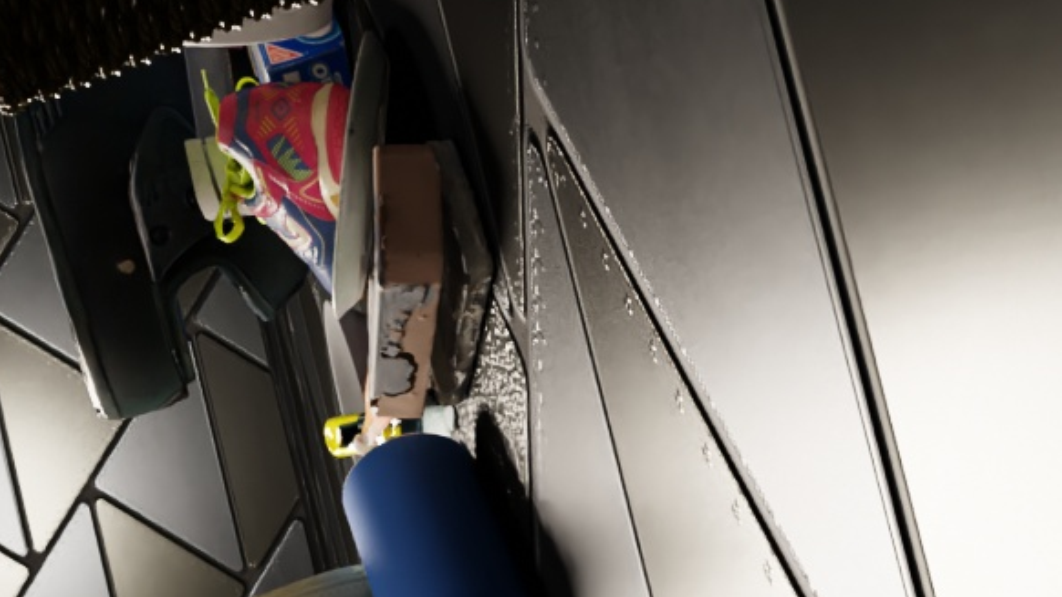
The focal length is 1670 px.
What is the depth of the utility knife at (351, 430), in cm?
108.3
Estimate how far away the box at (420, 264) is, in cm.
86.7
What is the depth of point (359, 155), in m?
0.899
